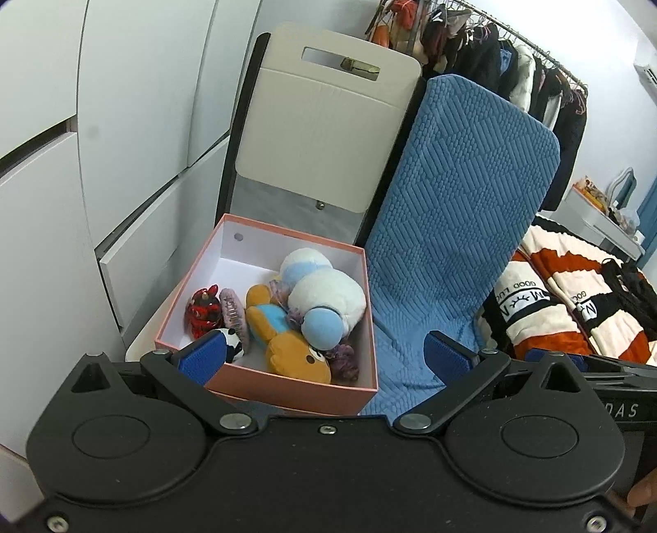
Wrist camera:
- Locate the orange bear with one point. Not visible? Then just say 'n/a'.
- (x=283, y=340)
- Could you estimate how far the pink box at pixel (x=288, y=388) is from the camera? Roughly is fine. Not visible? Then just say 'n/a'.
- approximately 15 inches
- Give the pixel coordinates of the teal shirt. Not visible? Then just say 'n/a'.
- n/a
